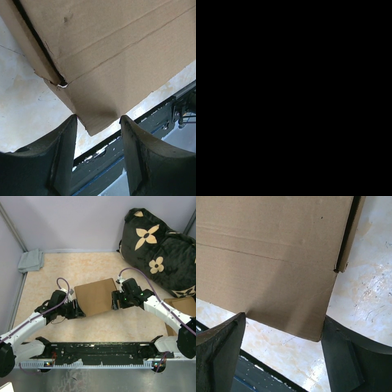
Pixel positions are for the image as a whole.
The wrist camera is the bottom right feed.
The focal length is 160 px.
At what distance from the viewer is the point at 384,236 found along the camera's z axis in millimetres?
190

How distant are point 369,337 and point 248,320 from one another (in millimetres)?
197

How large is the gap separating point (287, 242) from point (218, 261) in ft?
0.241

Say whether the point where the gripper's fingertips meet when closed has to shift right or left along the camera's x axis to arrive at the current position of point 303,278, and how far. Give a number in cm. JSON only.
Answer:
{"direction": "right", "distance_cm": 2.0}

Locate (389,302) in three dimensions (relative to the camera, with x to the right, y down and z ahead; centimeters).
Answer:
(12.2, 1.1, 21.0)

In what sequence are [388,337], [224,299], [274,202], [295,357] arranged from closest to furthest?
[274,202] → [224,299] → [388,337] → [295,357]

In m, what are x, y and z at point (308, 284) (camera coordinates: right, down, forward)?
(0.011, -0.007, 0.126)

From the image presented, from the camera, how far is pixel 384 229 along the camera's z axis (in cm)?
18.8

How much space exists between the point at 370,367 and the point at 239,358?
31.3cm

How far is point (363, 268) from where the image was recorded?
0.678ft

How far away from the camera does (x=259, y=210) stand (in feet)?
0.437

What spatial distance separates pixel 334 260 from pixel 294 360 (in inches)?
8.59

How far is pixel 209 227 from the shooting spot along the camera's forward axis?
0.500 ft

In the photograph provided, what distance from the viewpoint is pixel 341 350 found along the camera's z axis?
0.091m

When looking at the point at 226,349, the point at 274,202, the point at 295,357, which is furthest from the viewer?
the point at 295,357

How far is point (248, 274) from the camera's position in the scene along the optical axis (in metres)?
0.141

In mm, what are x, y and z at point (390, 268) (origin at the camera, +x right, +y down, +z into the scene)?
(116, -30, 198)

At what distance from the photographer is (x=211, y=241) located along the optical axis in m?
0.152

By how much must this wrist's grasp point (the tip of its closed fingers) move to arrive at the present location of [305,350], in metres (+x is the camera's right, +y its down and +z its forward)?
(0.032, 0.073, 0.120)

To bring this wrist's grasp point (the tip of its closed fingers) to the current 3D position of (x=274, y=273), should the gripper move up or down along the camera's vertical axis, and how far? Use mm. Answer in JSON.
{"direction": "up", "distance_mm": 38}

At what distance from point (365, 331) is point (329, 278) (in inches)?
5.81

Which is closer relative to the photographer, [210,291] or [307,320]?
[307,320]

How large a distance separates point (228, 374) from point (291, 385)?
23.9 cm

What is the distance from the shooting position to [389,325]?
0.218m

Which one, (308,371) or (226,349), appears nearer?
(226,349)

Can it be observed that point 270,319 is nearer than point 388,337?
Yes

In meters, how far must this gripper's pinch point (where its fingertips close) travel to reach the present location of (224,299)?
0.058
